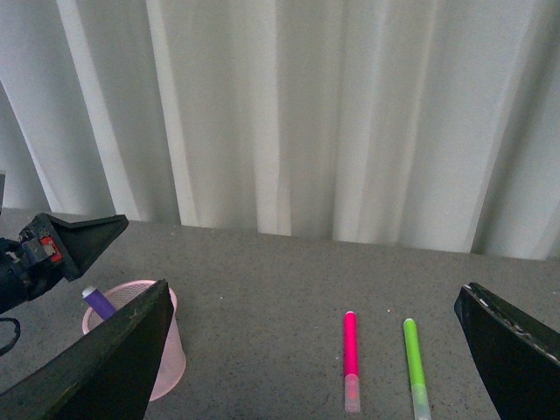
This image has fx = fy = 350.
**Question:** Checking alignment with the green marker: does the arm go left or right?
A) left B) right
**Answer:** B)

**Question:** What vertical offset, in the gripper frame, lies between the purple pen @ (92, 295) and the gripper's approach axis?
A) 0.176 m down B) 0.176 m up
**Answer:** A)

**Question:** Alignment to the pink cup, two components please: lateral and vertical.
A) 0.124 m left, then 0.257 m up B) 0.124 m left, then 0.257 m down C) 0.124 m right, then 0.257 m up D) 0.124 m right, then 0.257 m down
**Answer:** B)

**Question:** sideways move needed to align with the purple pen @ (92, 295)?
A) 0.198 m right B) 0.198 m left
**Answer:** B)

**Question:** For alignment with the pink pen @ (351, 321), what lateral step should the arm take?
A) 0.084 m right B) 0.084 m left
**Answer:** A)

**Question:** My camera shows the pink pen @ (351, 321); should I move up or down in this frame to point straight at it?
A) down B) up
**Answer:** A)

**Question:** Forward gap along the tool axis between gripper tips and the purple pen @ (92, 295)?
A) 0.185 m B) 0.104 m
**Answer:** A)

